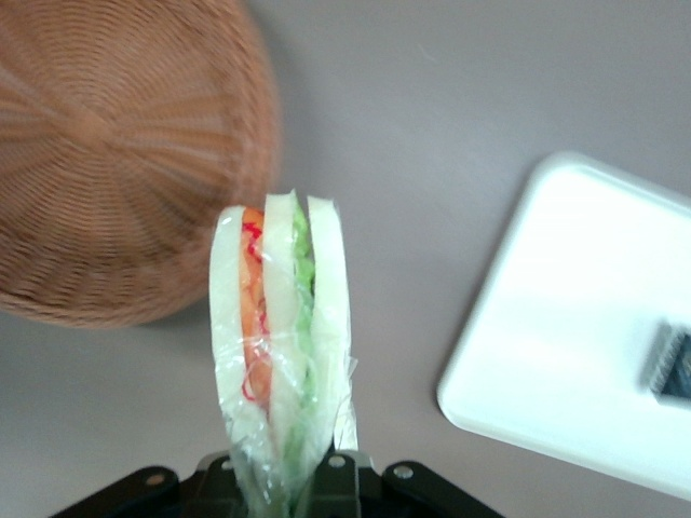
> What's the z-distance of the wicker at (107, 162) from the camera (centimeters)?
It's roughly 33.5 centimeters from the lens.
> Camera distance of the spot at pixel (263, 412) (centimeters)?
11.3 centimeters or so.
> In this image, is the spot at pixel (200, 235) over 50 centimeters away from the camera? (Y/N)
N
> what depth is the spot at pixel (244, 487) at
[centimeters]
Maybe 10.4 centimeters.
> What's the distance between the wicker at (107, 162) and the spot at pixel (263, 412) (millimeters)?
It comes to 305 millimeters.
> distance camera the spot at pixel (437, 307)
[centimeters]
I'd estimate 38.7 centimeters.
